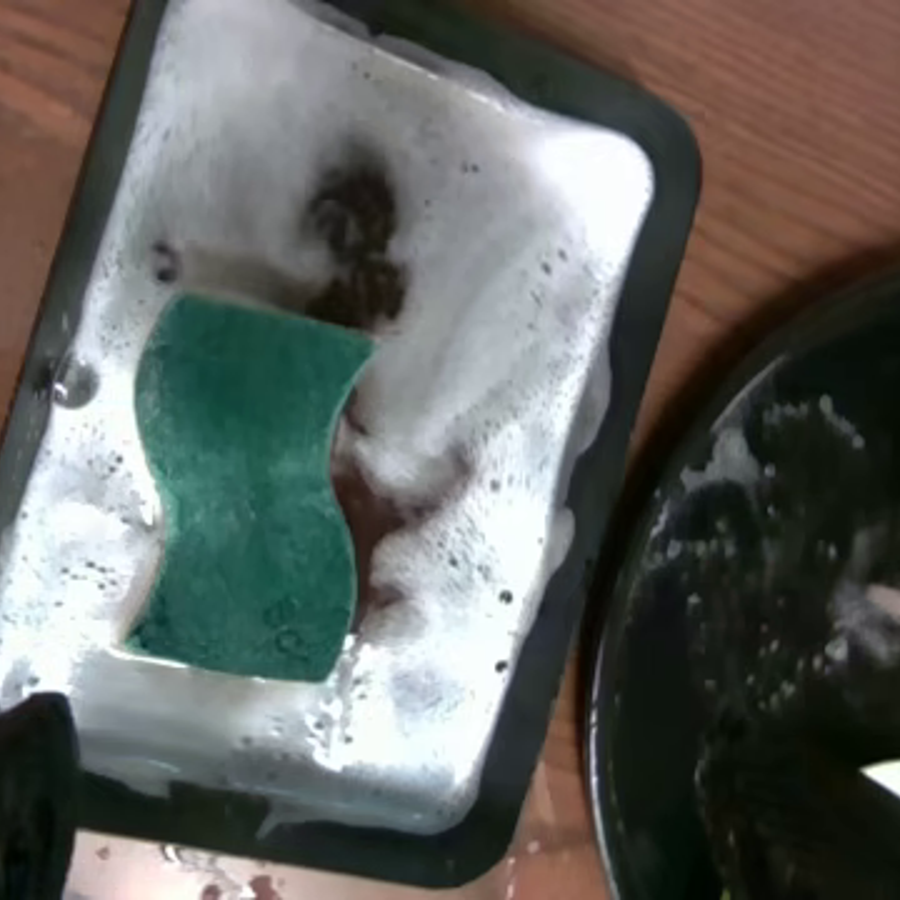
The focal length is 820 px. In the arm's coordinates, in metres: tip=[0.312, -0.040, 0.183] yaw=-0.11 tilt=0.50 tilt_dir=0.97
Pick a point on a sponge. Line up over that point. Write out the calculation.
Sponge: pixel (241, 488)
Spot straight below the gripper: (255, 551)
Offset right in the picture ≈ -0.004 m
Offset up in the picture ≈ 0.020 m
Picture right, in the arm's axes = (cos(yaw), sin(yaw)) = (cos(-0.11), sin(-0.11)) = (0.994, -0.110)
Picture up, in the arm's axes = (-sin(yaw), cos(yaw)) = (0.110, 0.994)
Move = offset right × picture right + offset up × picture up = -0.004 × (0.994, -0.110) + 0.020 × (0.110, 0.994) = (-0.002, 0.020) m
Goal = tip + move = (0.312, -0.040) + (-0.002, 0.020) = (0.310, -0.020) m
Distance to move = √((-0.002)² + 0.020²) = 0.02010 m
Lined up before the move (within 0.02 m)? 0.02010 ≥ 0.02, so no
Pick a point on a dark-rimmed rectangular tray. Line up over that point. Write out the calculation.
Dark-rimmed rectangular tray: pixel (333, 848)
Spot straight below the gripper: (255, 551)
Offset right in the picture ≈ 0.027 m
Offset up in the picture ≈ -0.099 m
Picture right, in the arm's axes = (cos(yaw), sin(yaw)) = (cos(-0.11), sin(-0.11)) = (0.994, -0.110)
Picture up, in the arm's axes = (-sin(yaw), cos(yaw)) = (0.110, 0.994)
Move = offset right × picture right + offset up × picture up = 0.027 × (0.994, -0.110) + (-0.099) × (0.110, 0.994) = (0.016, -0.101) m
Goal = tip + move = (0.312, -0.040) + (0.016, -0.101) = (0.328, -0.141) m
Distance to move = √(0.016² + (-0.101)²) = 0.102 m
Lined up before the move (within 0.02 m)? 0.102 ≥ 0.02, so no
